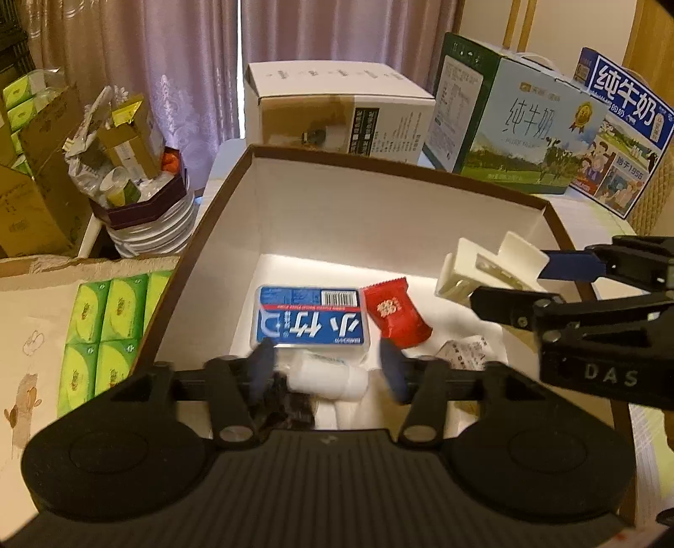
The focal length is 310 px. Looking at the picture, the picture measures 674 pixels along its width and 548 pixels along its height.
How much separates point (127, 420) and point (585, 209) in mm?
669

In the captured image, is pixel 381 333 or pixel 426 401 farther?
pixel 381 333

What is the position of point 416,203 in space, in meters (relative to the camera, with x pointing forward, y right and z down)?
(0.234, 0.067, -0.051)

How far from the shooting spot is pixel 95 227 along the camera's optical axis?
29.68 inches

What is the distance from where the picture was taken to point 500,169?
38.2 centimetres

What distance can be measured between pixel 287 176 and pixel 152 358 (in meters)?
0.160

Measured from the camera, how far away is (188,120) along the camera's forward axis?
1.160 meters

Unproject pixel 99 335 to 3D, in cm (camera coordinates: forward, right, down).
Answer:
(40.4, -37.6, 10.7)

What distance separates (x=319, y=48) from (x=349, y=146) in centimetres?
103.2

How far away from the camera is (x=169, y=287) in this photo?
0.133 meters

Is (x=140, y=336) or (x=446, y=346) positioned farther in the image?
(x=140, y=336)

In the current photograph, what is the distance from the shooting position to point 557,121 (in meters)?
0.322

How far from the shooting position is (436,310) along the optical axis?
0.908 feet

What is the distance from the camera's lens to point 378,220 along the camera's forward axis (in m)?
0.251

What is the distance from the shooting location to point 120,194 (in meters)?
0.639

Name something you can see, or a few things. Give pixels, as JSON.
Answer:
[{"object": "small white bottle", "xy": [328, 381]}]

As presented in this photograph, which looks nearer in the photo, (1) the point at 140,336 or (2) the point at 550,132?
(2) the point at 550,132

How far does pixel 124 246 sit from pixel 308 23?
102.0 centimetres
